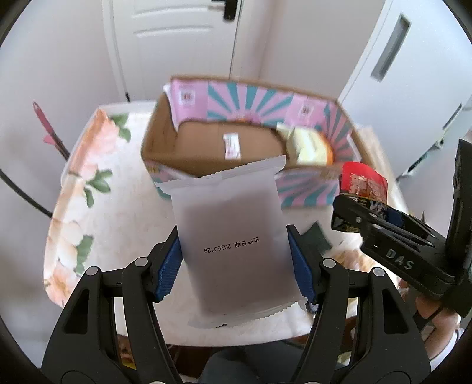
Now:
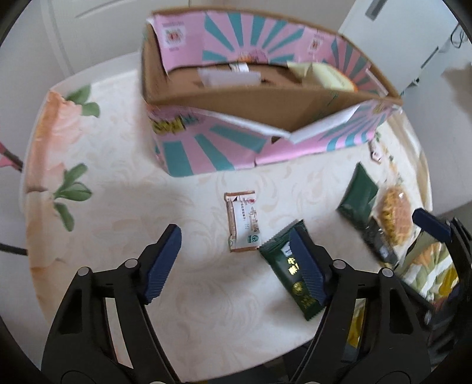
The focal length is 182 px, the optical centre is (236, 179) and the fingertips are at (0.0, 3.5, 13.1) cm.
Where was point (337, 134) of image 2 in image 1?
[290, 193]
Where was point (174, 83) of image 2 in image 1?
[180, 135]
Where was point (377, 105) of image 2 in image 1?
[323, 173]
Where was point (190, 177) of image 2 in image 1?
[169, 202]
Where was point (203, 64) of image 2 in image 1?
[208, 120]
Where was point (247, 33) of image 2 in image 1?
[242, 99]
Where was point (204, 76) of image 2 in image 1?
[202, 134]
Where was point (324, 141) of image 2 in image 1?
[278, 197]
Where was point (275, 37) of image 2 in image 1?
[266, 103]
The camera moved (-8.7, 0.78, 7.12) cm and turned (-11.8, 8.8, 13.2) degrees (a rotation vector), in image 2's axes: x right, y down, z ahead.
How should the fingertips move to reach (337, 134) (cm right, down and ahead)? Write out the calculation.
Same point in image 1: (290, 193)
Lens distortion: too large to triangulate
Estimated depth ~ 19.1 cm
Right of the camera ~ 12.1 cm
Down from the camera ~ -5.4 cm
From the fingertips = (right, down, depth) - fingertips = (12.1, -5.4, 19.1) - (0.0, 3.5, 13.1) = (12.1, -8.9, 6.0) cm
Between the fingers? no
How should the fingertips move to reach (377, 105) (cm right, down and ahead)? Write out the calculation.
Same point in image 1: (323, 173)
Lens distortion: too large to triangulate
Estimated depth ~ 13.8 cm
Right of the camera ~ 15.1 cm
Down from the camera ~ -7.9 cm
From the fingertips = (right, down, depth) - fingertips = (15.1, -7.9, 13.8) - (0.0, 3.5, 13.1) = (15.1, -11.4, 0.7) cm
Between the fingers? no
